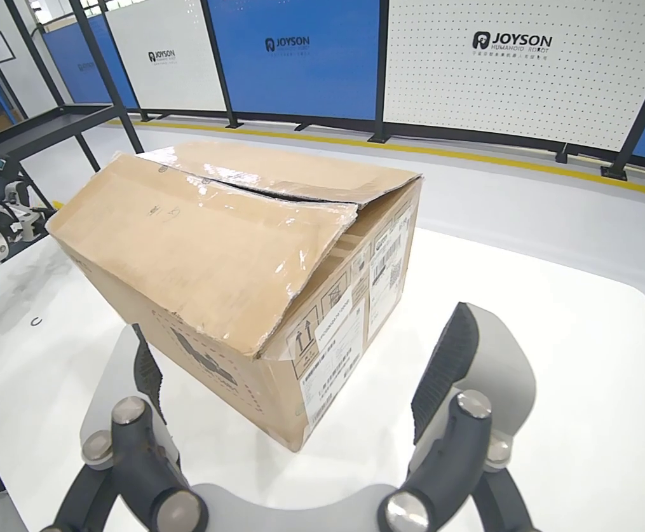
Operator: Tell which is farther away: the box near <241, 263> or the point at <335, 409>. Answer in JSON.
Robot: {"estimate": "point at <335, 409>"}
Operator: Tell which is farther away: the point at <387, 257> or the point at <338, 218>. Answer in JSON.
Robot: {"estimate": "point at <387, 257>"}
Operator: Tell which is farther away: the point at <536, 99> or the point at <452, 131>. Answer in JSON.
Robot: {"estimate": "point at <452, 131>"}
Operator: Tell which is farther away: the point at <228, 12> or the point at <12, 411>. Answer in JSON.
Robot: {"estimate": "point at <228, 12>"}
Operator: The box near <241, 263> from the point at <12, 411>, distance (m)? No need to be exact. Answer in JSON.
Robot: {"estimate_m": 0.37}
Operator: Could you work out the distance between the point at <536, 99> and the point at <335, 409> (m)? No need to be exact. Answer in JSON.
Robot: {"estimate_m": 2.33}
